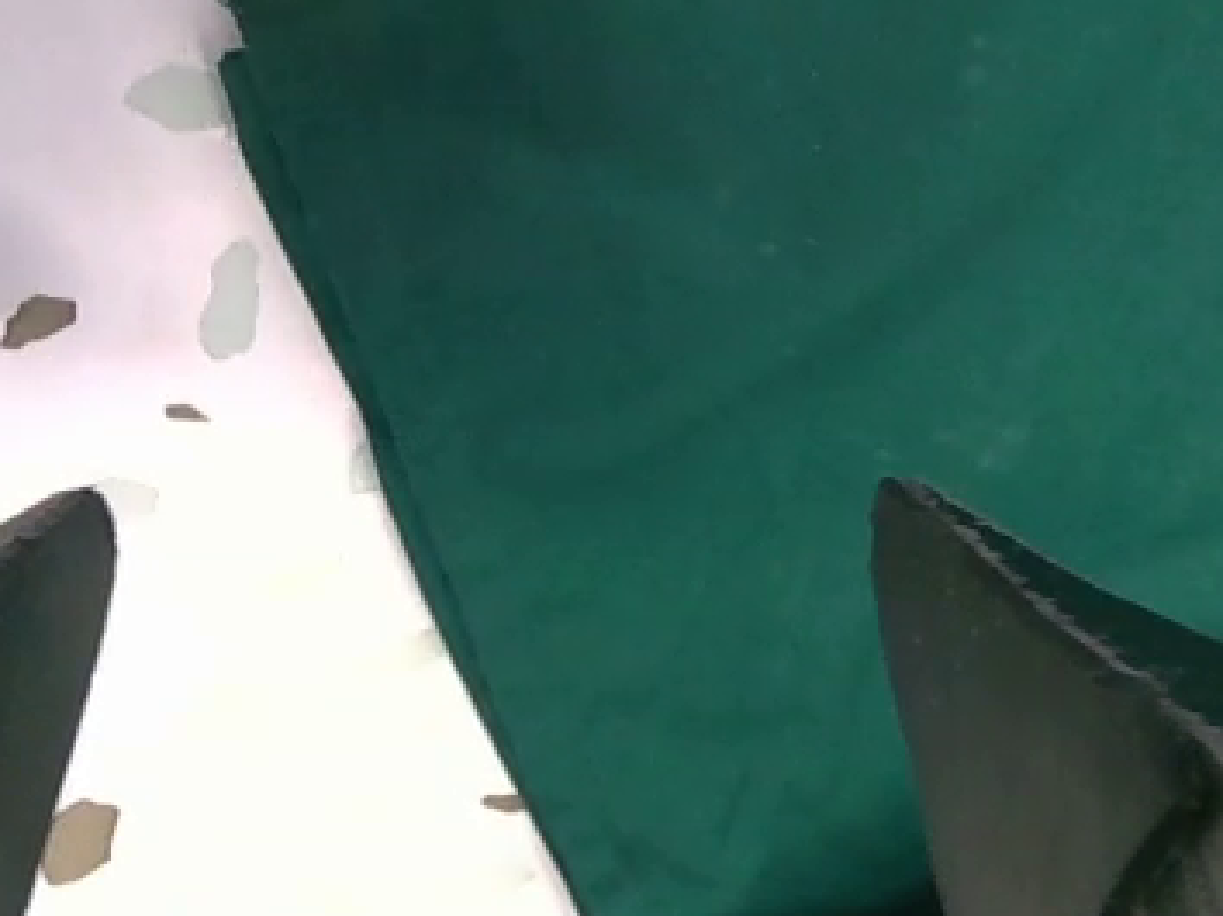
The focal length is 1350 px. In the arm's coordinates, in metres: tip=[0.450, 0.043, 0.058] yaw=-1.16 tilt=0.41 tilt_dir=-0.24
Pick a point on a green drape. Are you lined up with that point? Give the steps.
Green drape: pixel (1048, 63)
Going straight down, the gripper lands at: (429, 322)
Gap right in the picture ≈ 0.088 m
Gap up in the picture ≈ 0.029 m
Picture right, in the arm's axes = (cos(yaw), sin(yaw)) = (cos(-1.16), sin(-1.16)) = (0.399, -0.917)
Picture up, in the arm's axes = (-sin(yaw), cos(yaw)) = (0.917, 0.399)
Move = gap right × picture right + gap up × picture up = 0.088 × (0.399, -0.917) + 0.029 × (0.917, 0.399) = (0.062, -0.069) m
Target = tip + move = (0.450, 0.043) + (0.062, -0.069) = (0.512, -0.026) m
Length of the move = √(0.062² + (-0.069)²) = 0.093 m
Lined up (within 0.02 m)? 0.093 ≥ 0.02, so no
